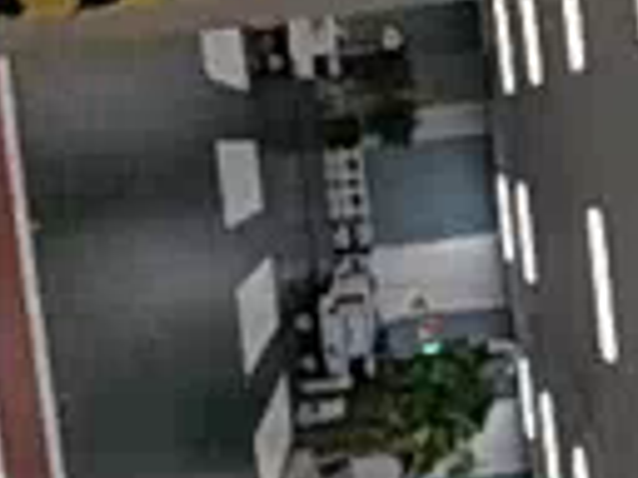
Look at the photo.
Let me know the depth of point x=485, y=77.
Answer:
8.45 m.
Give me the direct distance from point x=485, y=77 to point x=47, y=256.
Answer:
5.75 m.
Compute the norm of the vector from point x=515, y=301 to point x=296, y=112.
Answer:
2.28 m.
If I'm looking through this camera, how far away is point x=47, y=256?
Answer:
3.28 m.
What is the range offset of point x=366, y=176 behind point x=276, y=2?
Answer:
6.09 m.
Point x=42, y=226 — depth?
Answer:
3.24 m.
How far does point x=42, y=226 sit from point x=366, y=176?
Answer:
5.45 m.
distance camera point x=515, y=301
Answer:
8.51 m.
